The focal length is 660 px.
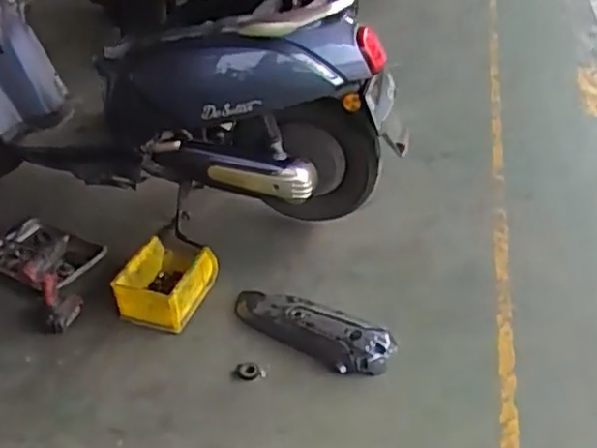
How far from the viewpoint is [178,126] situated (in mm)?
1975

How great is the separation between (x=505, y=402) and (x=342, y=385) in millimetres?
415

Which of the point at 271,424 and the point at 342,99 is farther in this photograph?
the point at 342,99

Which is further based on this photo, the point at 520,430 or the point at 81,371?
the point at 81,371

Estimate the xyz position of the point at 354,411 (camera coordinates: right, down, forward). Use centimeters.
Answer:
(14.2, 47.3, 166.1)

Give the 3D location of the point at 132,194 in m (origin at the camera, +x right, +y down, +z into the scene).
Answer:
(-0.594, -0.107, 2.390)

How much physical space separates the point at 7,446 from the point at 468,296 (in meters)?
1.287

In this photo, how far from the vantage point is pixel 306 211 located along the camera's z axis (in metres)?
2.244

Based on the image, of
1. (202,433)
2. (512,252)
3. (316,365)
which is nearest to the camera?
(202,433)

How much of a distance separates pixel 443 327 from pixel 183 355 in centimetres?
72.8

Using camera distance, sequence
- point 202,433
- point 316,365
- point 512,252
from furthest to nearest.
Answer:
point 512,252, point 316,365, point 202,433

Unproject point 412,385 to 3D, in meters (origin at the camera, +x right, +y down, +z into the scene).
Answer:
(0.299, 0.422, 1.718)

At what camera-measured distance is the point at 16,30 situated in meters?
2.207

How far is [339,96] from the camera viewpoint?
1.850 m

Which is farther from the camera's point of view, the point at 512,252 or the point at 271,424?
the point at 512,252

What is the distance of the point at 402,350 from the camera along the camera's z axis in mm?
1796

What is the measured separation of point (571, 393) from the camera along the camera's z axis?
168.1 cm

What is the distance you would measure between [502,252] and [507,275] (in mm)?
87

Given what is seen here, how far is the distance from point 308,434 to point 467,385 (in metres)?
0.434

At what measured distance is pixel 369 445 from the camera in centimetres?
157.9

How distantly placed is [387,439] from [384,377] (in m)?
0.190

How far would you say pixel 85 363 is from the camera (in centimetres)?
182.2

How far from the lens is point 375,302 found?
6.461 feet
